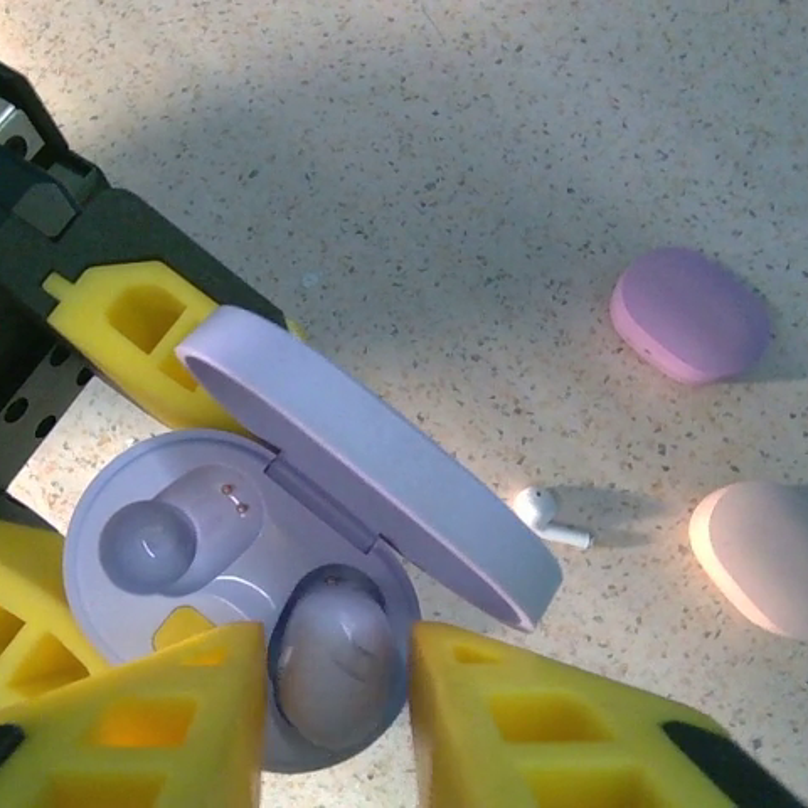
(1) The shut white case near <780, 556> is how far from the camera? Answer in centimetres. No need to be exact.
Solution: ~23 cm
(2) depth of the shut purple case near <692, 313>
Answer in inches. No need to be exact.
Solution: ~10 in
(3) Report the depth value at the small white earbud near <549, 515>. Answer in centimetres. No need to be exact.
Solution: ~26 cm
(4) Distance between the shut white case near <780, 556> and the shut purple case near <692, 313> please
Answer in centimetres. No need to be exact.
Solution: ~9 cm
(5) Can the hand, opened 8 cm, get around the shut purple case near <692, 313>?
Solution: yep
